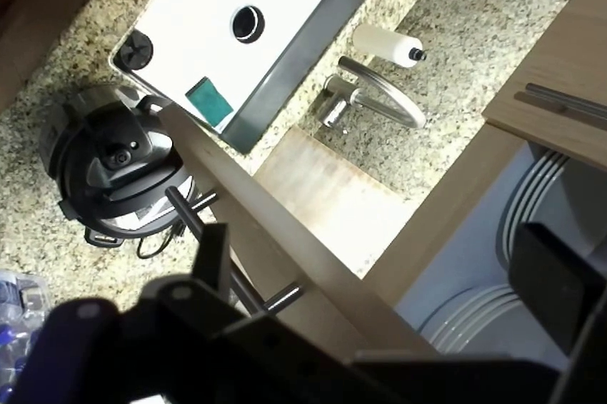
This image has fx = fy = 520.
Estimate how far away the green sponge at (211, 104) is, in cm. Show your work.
Actual size ~ 11.0 cm
Endpoints: (195, 85), (223, 118)
Size in the image = sqrt((223 - 195)**2 + (118 - 85)**2) = 43 px
Distance from the camera = focal length * actual size / size in the image = 520 * 11.0 / 43 = 133.0 cm
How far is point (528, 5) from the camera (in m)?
1.055
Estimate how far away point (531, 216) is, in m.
0.648
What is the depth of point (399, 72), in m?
1.198
